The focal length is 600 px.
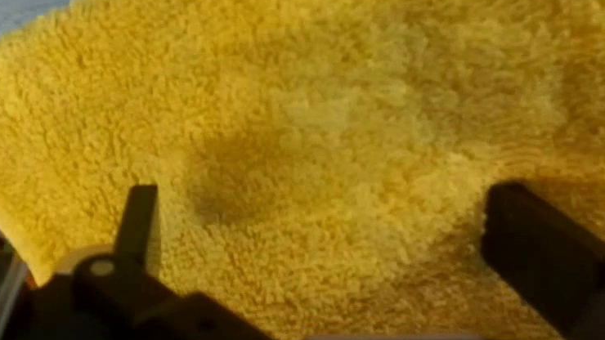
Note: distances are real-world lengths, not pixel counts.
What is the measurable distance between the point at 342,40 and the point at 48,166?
81 mm

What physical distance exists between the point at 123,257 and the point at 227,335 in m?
0.037

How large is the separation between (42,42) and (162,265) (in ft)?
0.219

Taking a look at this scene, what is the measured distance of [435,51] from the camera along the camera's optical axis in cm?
14.1

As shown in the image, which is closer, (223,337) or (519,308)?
(223,337)

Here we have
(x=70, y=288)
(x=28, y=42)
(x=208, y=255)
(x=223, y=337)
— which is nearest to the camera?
(x=223, y=337)

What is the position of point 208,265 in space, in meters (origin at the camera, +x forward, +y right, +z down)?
(0.162, -0.026, 0.026)

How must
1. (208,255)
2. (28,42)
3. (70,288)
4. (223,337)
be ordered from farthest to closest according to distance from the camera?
(208,255), (28,42), (70,288), (223,337)

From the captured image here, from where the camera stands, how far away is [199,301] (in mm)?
95

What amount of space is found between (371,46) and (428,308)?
0.074 m

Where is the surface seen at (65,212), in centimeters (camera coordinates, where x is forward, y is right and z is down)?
(15.5, -6.3, 1.2)

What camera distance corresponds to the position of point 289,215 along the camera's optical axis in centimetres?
15.8

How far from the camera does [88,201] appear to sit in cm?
15.4

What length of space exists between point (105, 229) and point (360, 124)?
0.073 m

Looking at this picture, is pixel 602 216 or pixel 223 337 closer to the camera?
pixel 223 337

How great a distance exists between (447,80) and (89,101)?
0.284ft

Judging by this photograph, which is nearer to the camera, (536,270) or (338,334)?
(536,270)

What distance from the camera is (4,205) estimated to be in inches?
5.93

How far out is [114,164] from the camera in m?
0.151

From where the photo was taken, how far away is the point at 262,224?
0.521 ft

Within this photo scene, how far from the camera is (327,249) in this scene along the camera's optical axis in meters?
0.161

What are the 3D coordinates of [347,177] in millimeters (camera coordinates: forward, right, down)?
(155, 11, 2)

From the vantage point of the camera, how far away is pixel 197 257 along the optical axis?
0.162 m
